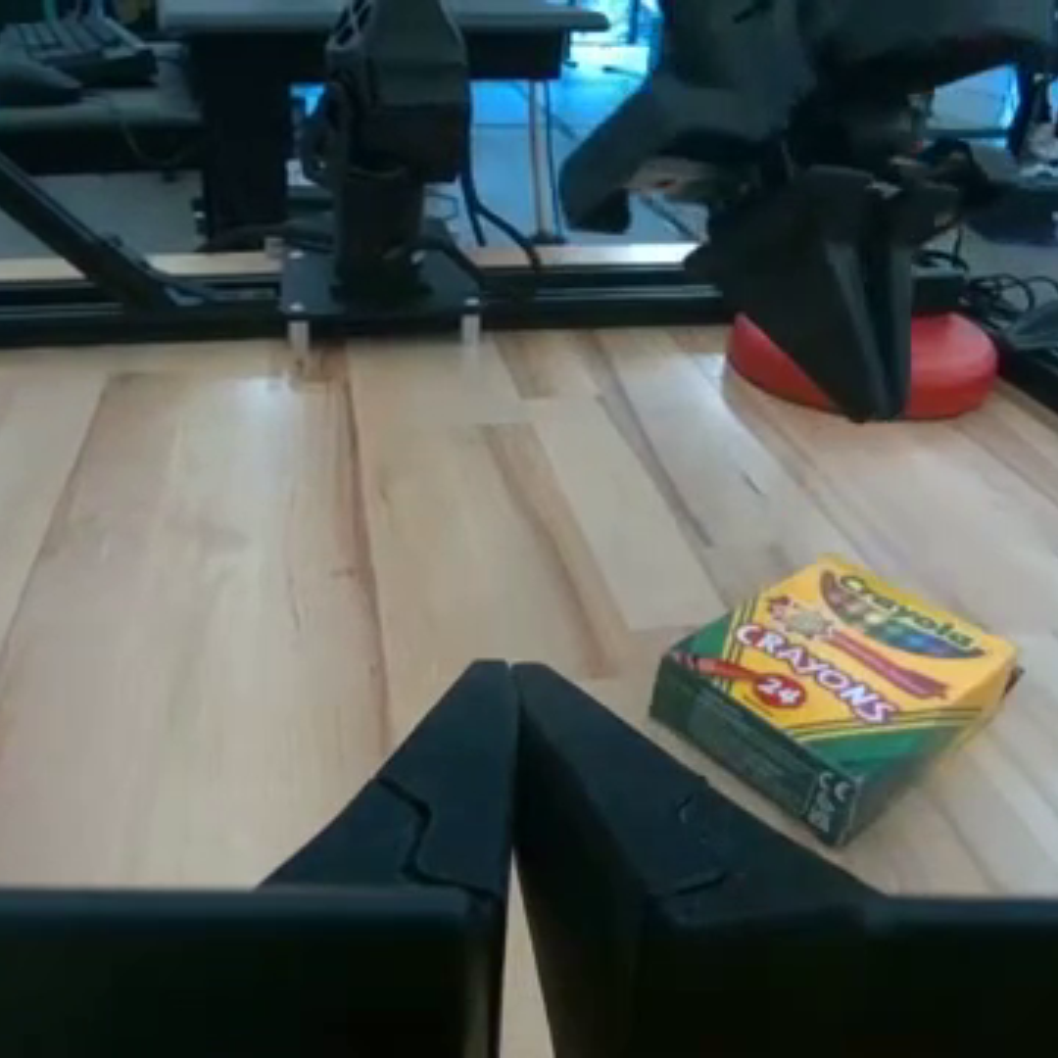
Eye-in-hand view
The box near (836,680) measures 7.5 cm across.
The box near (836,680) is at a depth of 29.6 cm.
